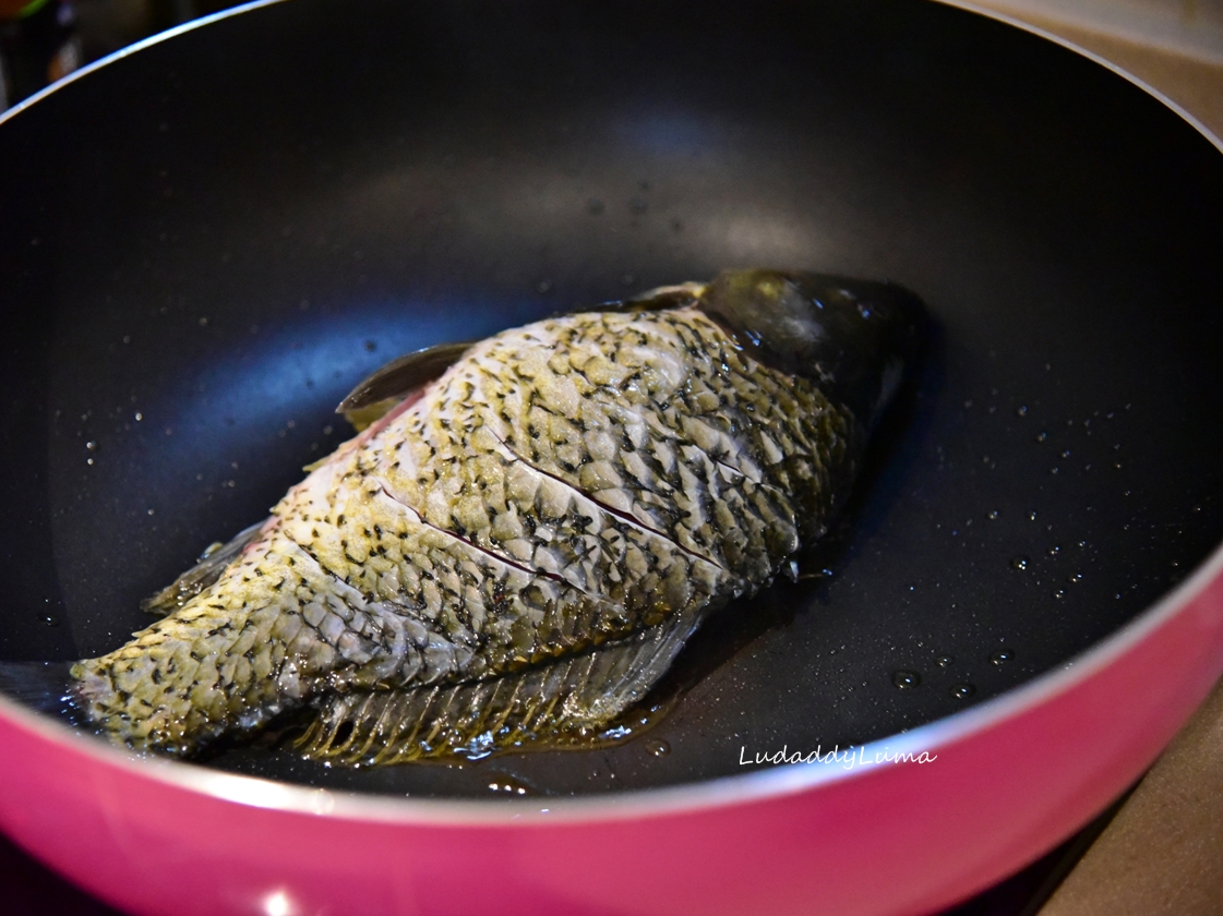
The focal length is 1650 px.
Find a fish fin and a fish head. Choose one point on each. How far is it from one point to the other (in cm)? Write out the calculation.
Fish fin: at (498, 707), depth ≈ 33.1 cm
Fish head: at (824, 332), depth ≈ 35.6 cm
Difference in the image plane ≈ 10.4 cm
Depth difference = 35.6 − 33.1 = 2.5 cm
Straight-line distance = √(difference in the image plane² + depth difference²) = √(10.4² + 2.5²) = 10.7 cm
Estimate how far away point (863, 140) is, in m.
0.397
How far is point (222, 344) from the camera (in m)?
0.392
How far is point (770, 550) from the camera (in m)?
0.336
